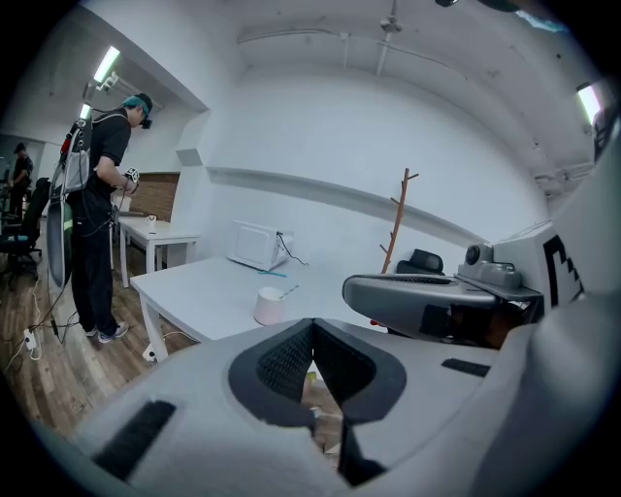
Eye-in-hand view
What is the direct line distance between the cup located at (270,307) and the spot at (337,124)? Answer: 152.3 cm
nearer the camera? the spot at (369,300) or the cup located at (270,307) Answer: The spot at (369,300) is closest.
Which one is more distant from the lens: the spot at (309,167) or the thin straw located at (288,288)? Answer: The spot at (309,167) is the farther one.
How much distance lies between the spot at (309,167) and the thin straw located at (288,288), point to point? Answer: Roughly 100.8 cm in a straight line.
